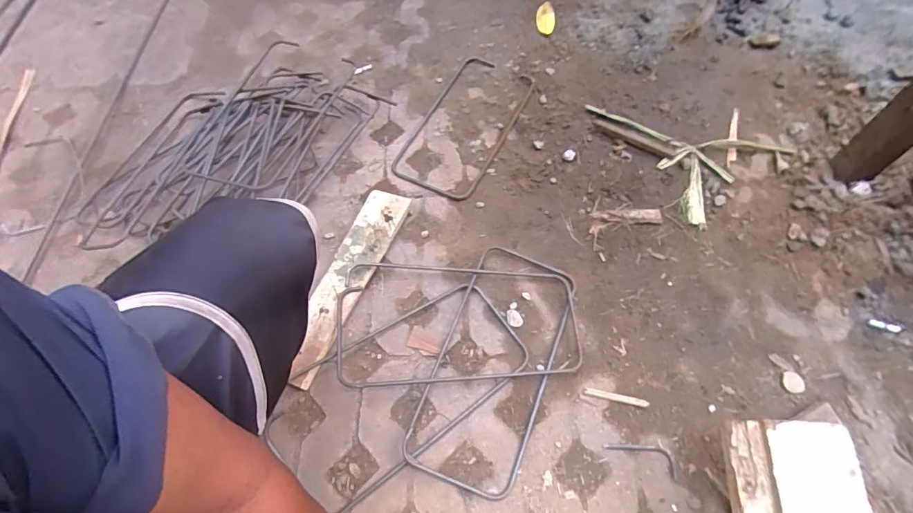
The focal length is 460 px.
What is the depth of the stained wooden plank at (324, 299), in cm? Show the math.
Edge pixels: (397, 195), (290, 384)
Real span ≈ 35.0 cm
Span in the image = √((397 − 290)² + (384 − 195)²) = 217 px
Distance from the camera = focal length × real span ÷ span in the image = 460 × 35.0 ÷ 217 = 74.2 cm
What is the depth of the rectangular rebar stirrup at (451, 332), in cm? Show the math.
Edge pixels: (336, 315), (578, 321)
Real span ≈ 36.5 cm
Span in the image = √((578 − 336)² + (321 − 315)²) = 242 px
Distance from the camera = focal length × real span ÷ span in the image = 460 × 36.5 ÷ 242 = 69.4 cm
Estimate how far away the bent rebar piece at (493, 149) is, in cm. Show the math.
Edge pixels: (494, 65), (419, 187)
Real span ≈ 28.6 cm
Span in the image = √((494 − 419)² + (187 − 65)²) = 143 px
Distance from the camera = focal length × real span ÷ span in the image = 460 × 28.6 ÷ 143 = 92.0 cm
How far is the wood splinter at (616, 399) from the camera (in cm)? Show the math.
Edge pixels: (582, 390), (649, 405)
Real span ≈ 9.8 cm
Span in the image = √((649 − 582)² + (405 − 390)²) = 69 px
Distance from the camera = focal length × real span ÷ span in the image = 460 × 9.8 ÷ 69 = 65.3 cm
